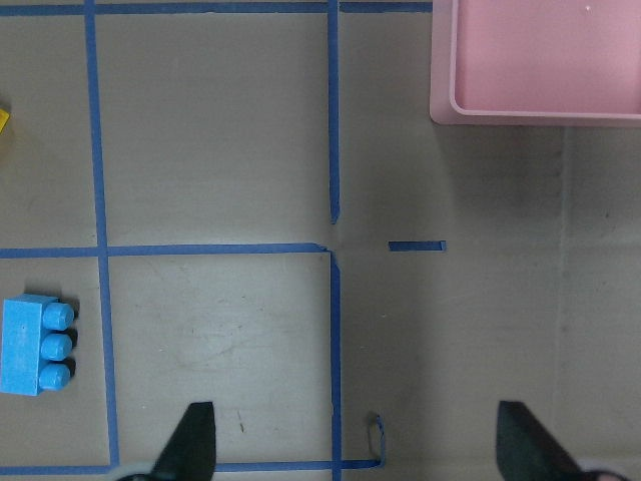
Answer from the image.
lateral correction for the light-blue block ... left
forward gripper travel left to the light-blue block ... 0.288 m
